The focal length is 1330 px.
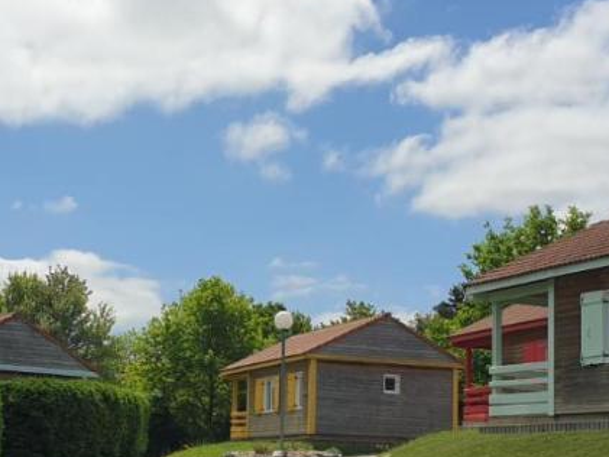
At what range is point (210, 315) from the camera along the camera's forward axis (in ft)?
192

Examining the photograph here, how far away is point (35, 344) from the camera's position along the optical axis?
44.6 meters

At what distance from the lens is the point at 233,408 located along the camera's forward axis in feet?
174

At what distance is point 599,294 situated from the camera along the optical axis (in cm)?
2590

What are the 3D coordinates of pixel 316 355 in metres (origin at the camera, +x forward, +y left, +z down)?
(44.77, -0.38, 4.27)

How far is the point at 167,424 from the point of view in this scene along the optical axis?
56208 millimetres

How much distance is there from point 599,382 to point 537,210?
38.6 m

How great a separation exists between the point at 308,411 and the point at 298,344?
324cm

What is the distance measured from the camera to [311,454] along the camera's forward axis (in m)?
33.4

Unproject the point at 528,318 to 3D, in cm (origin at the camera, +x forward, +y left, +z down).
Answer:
(3997, -667, 271)

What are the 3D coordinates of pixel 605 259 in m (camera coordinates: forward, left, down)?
(25.63, -5.72, 0.60)

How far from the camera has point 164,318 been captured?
59.1m

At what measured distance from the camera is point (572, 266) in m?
26.6

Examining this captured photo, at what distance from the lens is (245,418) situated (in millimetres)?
51342

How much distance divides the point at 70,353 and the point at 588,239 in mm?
23029
